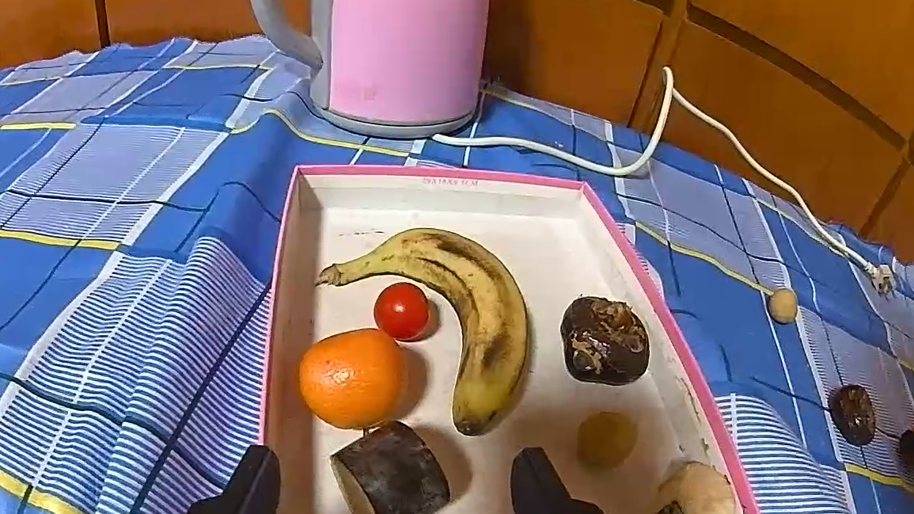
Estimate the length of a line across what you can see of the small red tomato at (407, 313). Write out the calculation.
Actual span ≈ 2.5 cm
Endpoints: (380, 293), (426, 327)
Span in the image = sqrt((426 - 380)^2 + (327 - 293)^2) = 57 px
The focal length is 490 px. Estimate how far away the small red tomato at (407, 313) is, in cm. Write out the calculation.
Distance = focal length * actual span / span in the image = 490 * 2.5 / 57 = 21.5 cm
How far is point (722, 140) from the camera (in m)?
0.430
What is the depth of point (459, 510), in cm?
17.4
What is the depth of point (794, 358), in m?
0.263
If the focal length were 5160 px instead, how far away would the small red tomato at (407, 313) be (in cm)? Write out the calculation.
Distance = focal length * actual span / span in the image = 5160 * 2.5 / 57 = 226.3 cm
